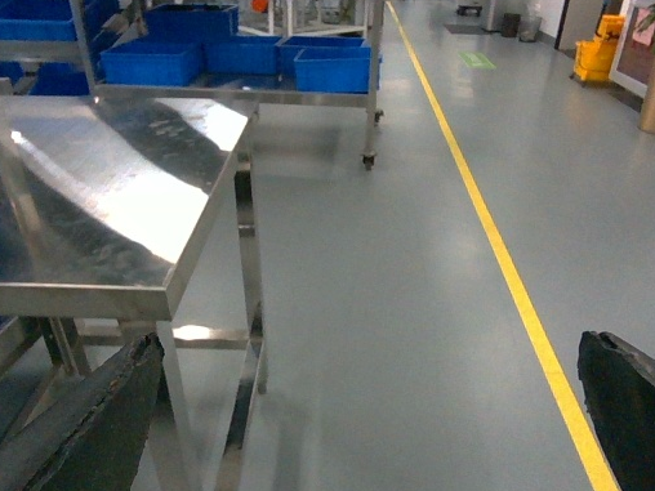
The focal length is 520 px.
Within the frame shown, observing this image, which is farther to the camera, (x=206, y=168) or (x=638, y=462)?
(x=206, y=168)

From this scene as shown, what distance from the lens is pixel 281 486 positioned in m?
1.18

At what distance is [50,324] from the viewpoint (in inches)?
51.81

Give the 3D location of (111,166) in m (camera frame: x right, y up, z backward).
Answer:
(-0.307, 0.112, -0.731)

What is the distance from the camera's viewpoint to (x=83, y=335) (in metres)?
1.32

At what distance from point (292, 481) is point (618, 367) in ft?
4.03

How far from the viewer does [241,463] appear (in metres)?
1.01

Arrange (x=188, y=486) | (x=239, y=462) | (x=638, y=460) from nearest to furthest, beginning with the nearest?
(x=638, y=460), (x=188, y=486), (x=239, y=462)

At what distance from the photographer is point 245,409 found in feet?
3.66

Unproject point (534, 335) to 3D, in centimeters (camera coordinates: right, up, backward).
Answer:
(65.0, -28.5, -163.9)

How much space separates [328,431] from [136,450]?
51.17 inches

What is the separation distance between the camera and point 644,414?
0.278 ft

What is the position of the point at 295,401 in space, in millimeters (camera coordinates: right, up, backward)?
(-85, -420, -1397)

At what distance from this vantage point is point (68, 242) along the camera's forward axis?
54.7cm

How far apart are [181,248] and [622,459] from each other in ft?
1.62

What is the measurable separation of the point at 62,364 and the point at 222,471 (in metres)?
0.66

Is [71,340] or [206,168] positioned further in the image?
[71,340]

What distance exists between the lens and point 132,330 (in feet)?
1.66

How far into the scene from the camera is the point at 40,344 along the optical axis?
1539 mm

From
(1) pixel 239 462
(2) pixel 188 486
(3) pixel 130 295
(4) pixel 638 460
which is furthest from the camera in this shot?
(1) pixel 239 462

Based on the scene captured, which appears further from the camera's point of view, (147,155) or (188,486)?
(147,155)

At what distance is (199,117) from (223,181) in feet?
0.90

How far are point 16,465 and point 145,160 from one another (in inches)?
29.04
